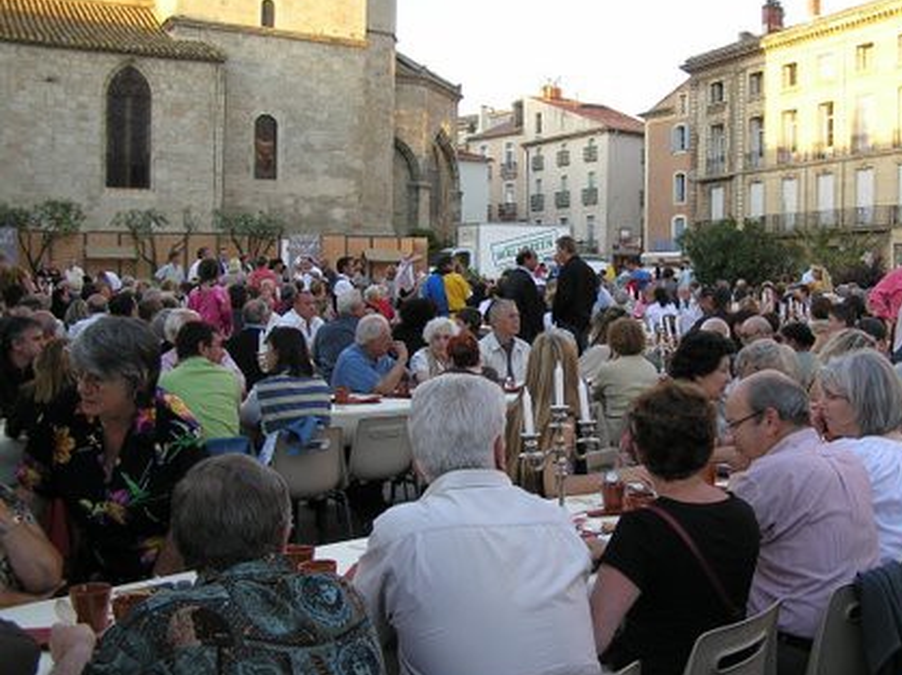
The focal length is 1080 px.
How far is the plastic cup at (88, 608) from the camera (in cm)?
271.1
